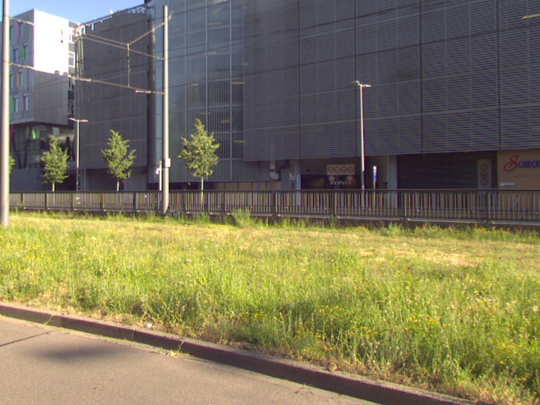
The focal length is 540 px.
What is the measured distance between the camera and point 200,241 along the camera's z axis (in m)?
15.0

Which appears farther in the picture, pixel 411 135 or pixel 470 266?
pixel 411 135

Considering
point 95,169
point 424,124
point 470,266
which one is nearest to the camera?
point 470,266

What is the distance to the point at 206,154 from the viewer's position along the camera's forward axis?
44.1 metres

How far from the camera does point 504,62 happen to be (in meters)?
42.2

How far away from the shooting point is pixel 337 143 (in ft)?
164

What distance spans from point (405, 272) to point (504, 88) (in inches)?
1451

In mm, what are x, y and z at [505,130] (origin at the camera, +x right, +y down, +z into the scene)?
(16653, -5153, 42382)

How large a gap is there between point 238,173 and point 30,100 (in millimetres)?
38389

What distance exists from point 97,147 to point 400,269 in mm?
61166

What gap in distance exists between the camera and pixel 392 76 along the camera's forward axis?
1866 inches

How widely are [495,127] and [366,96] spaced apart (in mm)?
10056

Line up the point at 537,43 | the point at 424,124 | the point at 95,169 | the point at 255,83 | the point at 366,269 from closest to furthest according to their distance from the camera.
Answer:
the point at 366,269, the point at 537,43, the point at 424,124, the point at 255,83, the point at 95,169

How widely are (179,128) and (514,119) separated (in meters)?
30.7

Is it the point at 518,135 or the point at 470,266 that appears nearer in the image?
the point at 470,266

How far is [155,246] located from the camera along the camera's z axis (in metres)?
13.1

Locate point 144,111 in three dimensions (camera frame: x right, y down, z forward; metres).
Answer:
(-14.64, -10.25, 61.08)

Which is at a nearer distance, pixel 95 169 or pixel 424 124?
pixel 424 124

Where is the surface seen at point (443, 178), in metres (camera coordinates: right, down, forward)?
(16.77, -2.37, 57.16)

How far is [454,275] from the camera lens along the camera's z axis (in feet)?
30.5

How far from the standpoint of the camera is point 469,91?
43.3m

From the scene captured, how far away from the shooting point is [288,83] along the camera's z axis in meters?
53.7

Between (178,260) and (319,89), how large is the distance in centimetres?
4197
